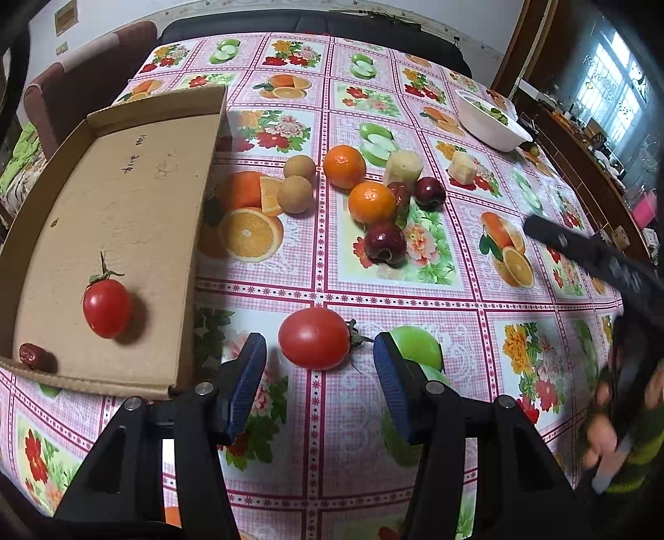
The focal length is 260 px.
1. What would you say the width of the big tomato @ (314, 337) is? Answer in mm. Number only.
36
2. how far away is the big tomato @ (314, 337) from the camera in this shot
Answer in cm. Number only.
11.7
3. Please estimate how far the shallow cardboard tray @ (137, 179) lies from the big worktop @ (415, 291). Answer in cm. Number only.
25.0
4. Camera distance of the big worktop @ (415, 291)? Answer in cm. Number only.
16.7
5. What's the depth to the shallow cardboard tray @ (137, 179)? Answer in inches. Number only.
7.0
